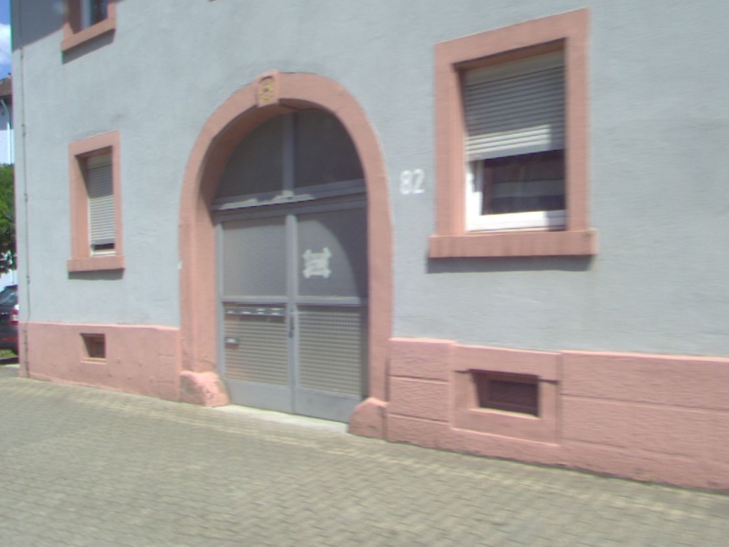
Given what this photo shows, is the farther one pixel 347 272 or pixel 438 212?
pixel 347 272

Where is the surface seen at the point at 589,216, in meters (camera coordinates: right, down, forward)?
(1.63, -0.40, 4.94)

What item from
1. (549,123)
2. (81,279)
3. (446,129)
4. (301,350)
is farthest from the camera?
(81,279)

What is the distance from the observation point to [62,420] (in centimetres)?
761

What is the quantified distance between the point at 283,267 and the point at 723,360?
466 cm

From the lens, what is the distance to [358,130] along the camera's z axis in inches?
255

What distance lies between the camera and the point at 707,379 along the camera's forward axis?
170 inches

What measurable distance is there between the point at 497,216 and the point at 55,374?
7.55 meters

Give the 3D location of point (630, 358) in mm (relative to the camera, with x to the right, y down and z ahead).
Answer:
(1837, 563, 4659)

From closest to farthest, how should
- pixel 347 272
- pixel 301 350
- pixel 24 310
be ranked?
pixel 347 272 < pixel 301 350 < pixel 24 310

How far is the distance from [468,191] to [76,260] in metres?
6.51

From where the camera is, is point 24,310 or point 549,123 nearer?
point 549,123

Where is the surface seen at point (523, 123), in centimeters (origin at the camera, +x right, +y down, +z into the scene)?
(128, -115, 551)

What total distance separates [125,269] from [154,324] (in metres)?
0.96

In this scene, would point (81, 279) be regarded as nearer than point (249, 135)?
No

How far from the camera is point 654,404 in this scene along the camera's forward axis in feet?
14.9

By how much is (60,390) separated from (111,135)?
3349mm

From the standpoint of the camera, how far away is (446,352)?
223 inches

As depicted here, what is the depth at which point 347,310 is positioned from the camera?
6.98m

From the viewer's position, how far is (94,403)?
8.47 metres

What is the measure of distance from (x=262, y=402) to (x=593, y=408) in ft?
13.6

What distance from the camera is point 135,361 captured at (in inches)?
353

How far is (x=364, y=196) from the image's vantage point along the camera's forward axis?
6826 millimetres
